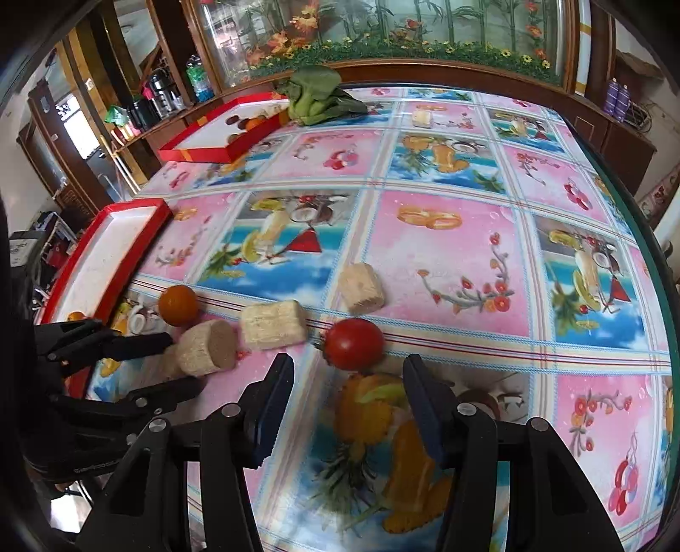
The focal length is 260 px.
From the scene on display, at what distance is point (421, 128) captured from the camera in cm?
30.0

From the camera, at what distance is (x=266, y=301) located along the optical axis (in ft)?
0.606

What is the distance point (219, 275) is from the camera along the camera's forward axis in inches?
8.15

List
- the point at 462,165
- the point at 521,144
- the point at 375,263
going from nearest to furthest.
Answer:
1. the point at 375,263
2. the point at 462,165
3. the point at 521,144

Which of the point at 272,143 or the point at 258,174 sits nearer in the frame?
the point at 258,174

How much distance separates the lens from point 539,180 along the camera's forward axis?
219mm

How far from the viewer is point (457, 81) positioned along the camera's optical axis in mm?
792

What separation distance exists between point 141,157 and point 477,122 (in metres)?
2.260

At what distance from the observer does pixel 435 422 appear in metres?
0.072

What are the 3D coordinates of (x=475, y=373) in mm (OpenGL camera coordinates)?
(75, -48, -135)

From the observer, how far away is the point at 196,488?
0.371 feet

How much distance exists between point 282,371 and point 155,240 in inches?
11.32

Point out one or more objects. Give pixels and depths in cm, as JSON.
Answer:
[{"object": "red tomato", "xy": [355, 344], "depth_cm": 13.1}]

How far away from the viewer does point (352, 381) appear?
0.478 feet

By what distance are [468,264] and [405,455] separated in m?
0.135

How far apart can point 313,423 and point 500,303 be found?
142 mm

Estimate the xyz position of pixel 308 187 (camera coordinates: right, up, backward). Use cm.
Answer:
(-4.0, 10.7, -25.1)

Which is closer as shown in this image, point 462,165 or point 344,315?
point 344,315
